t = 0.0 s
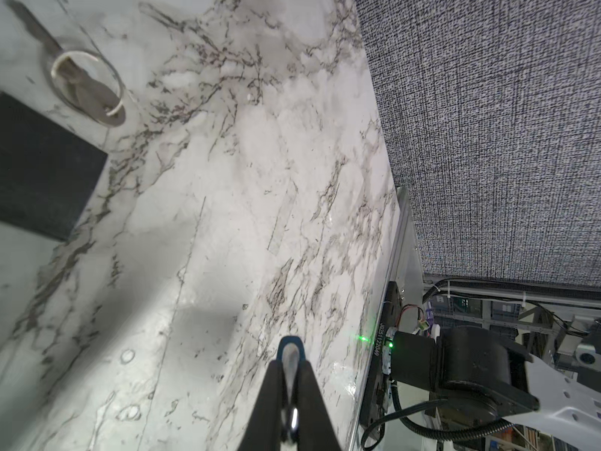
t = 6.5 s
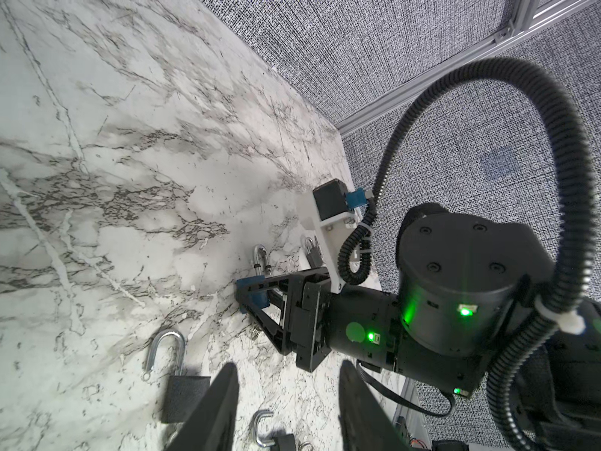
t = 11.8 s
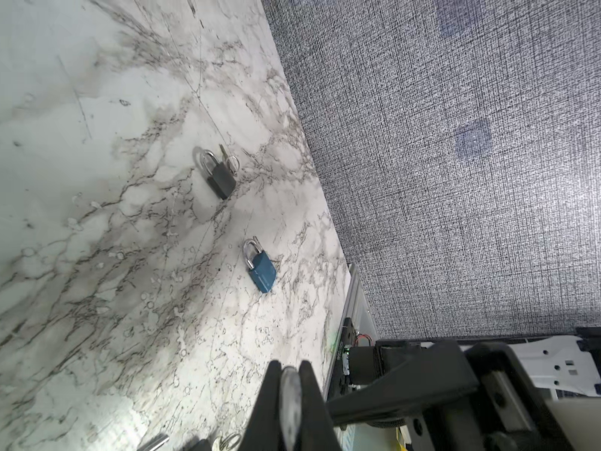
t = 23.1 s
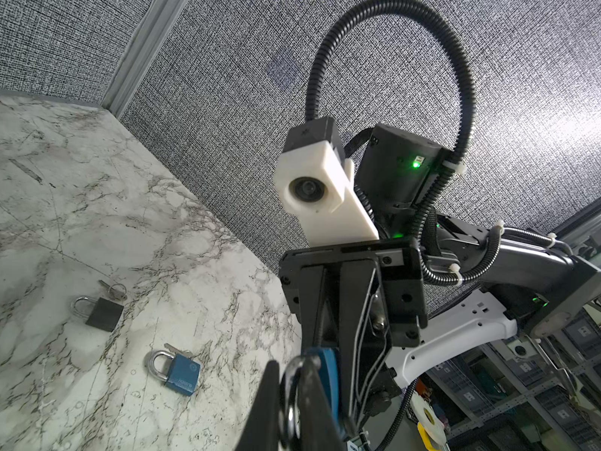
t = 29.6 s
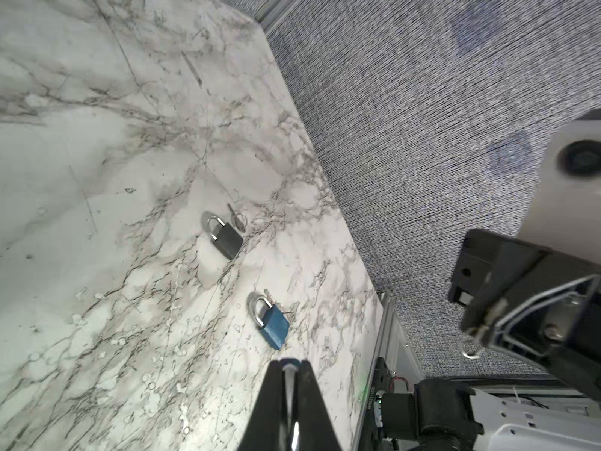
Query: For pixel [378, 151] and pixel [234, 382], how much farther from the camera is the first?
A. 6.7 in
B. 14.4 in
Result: B
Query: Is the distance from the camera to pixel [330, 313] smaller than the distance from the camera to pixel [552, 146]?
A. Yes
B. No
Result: B
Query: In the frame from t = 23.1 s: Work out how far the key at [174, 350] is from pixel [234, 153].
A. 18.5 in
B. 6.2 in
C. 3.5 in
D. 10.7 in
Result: A
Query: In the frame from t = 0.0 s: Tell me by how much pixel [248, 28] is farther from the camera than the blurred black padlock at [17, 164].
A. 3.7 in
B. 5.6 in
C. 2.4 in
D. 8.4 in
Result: A
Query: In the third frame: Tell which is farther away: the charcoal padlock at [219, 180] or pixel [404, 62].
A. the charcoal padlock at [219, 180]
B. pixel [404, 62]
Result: B
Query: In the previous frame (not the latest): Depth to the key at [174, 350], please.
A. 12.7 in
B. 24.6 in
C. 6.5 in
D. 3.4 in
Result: A
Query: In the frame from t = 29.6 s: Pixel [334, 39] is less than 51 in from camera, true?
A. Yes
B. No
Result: A
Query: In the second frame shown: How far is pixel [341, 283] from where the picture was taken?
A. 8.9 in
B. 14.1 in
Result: A
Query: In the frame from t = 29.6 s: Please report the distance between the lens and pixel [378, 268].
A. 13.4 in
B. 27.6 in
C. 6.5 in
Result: B
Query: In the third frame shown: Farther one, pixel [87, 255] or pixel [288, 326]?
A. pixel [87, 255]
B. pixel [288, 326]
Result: B
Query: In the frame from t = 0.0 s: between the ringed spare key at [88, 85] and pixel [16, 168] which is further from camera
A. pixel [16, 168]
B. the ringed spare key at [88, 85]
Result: B
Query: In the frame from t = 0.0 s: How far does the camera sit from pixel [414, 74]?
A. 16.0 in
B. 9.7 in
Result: A
